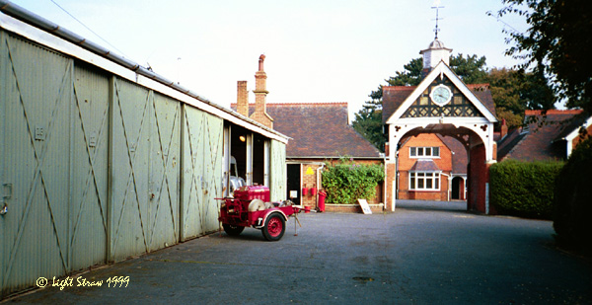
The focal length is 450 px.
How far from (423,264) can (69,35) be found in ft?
23.2

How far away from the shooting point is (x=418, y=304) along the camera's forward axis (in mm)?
5555

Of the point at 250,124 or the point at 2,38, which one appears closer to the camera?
the point at 2,38

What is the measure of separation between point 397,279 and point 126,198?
5012 millimetres

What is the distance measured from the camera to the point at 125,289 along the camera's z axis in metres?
5.96

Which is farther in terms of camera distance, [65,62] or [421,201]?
[421,201]

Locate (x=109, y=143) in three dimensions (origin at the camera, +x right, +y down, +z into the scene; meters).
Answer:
(-3.23, -0.15, 7.73)

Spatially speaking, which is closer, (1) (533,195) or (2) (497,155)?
(1) (533,195)

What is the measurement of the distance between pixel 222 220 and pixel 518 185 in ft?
55.6

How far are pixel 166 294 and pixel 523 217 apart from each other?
69.8 ft

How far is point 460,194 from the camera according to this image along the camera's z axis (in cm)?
4553

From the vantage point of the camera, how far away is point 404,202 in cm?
3603

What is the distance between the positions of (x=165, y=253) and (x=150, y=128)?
8.38 ft

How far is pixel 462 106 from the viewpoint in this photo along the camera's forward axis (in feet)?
82.1

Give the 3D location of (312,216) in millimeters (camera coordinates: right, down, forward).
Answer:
(710, 2798, 19547)

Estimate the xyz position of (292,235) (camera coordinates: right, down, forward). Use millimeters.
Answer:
(-95, 2277, 12312)

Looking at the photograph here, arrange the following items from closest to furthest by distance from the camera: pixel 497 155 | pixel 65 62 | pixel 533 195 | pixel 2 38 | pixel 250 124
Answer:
1. pixel 2 38
2. pixel 65 62
3. pixel 250 124
4. pixel 533 195
5. pixel 497 155

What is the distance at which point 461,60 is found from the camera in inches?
2120

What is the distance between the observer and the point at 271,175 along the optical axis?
19375mm

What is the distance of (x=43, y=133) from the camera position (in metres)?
6.04

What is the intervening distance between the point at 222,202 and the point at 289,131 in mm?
16700

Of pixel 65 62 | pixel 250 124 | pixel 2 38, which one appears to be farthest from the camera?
pixel 250 124

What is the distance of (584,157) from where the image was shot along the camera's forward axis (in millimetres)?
10773
